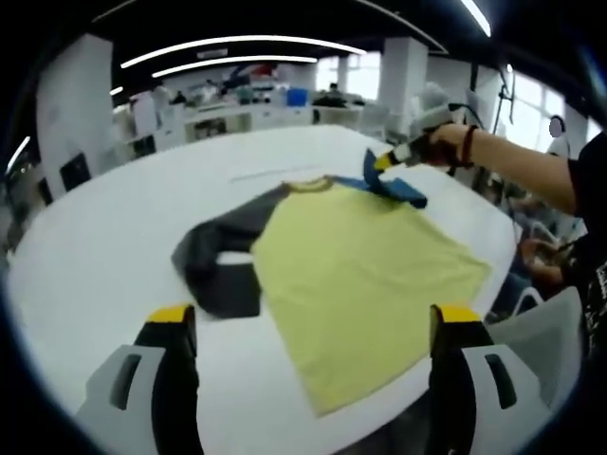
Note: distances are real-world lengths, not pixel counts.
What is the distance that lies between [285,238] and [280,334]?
16.0 cm

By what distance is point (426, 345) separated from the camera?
7.12 inches

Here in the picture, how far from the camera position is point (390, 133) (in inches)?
123.62

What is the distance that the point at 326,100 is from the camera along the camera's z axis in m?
2.458

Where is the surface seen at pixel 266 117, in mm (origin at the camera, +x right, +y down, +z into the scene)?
(-522, -1239, 2093)

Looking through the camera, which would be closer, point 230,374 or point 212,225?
point 230,374

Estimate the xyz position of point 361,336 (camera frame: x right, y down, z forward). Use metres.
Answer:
(0.059, 0.131, 0.199)

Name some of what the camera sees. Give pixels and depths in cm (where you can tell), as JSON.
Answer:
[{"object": "white chair", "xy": [541, 327]}, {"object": "white table", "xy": [95, 237]}, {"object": "dark grey sleeve", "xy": [216, 266], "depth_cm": 27.0}, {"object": "blue sleeve", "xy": [396, 187], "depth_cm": 48.8}]

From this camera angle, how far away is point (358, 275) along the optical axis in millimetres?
274

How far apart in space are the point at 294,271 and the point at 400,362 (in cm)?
18.5

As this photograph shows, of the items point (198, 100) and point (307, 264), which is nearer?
point (307, 264)

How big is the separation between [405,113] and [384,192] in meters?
4.046

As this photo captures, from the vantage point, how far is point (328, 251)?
0.308 meters

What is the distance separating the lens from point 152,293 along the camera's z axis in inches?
8.52

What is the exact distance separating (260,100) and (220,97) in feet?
4.079

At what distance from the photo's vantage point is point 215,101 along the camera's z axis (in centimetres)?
443.8

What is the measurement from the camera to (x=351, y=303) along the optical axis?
23.6 cm

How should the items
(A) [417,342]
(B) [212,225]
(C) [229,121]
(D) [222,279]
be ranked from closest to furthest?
(A) [417,342], (D) [222,279], (B) [212,225], (C) [229,121]
